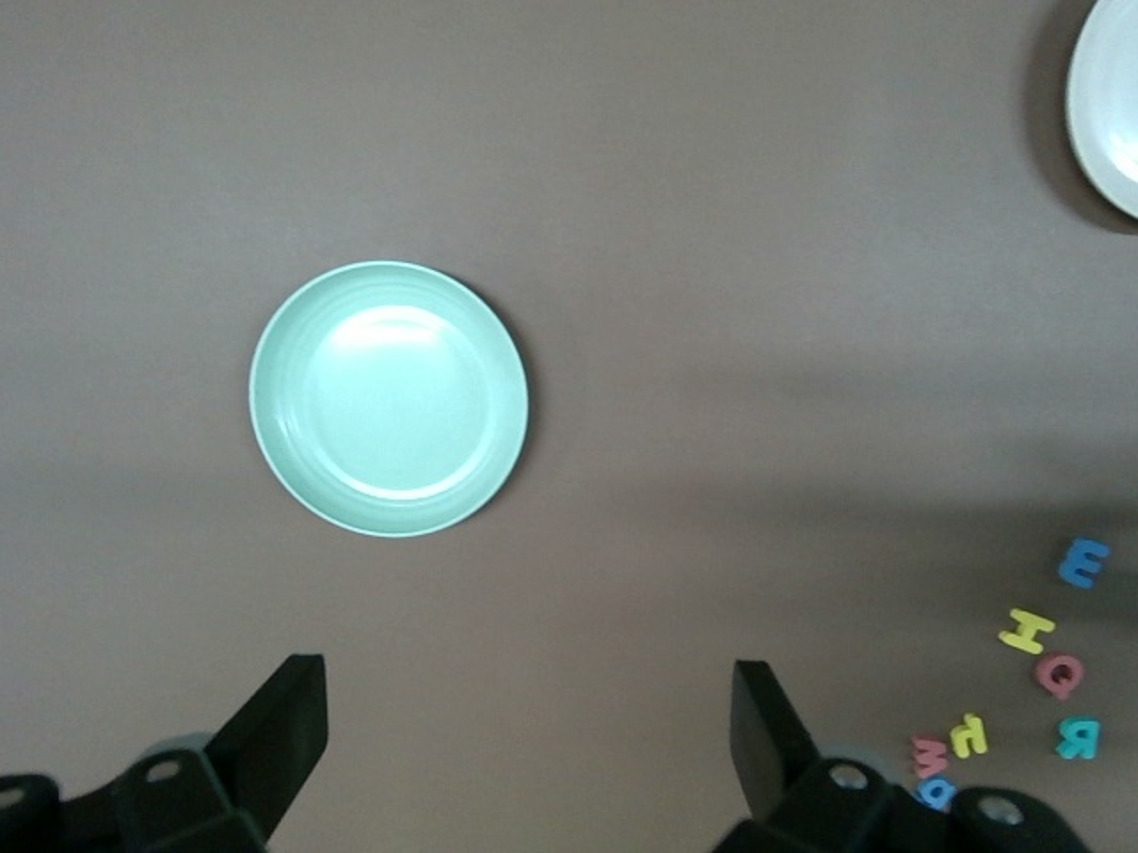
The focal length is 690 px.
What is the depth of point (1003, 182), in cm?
49.0
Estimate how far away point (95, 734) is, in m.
0.567
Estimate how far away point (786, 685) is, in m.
0.558
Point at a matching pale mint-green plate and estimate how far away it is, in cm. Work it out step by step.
Pixel: (388, 400)
Edge pixels: (251, 398), (527, 398)
Size in the image = 527 − 251 = 276 px
Physical size ≈ 19.8 cm
Distance from the camera = focal length × physical size ÷ size in the image = 690 × 19.8 ÷ 276 = 49.5 cm
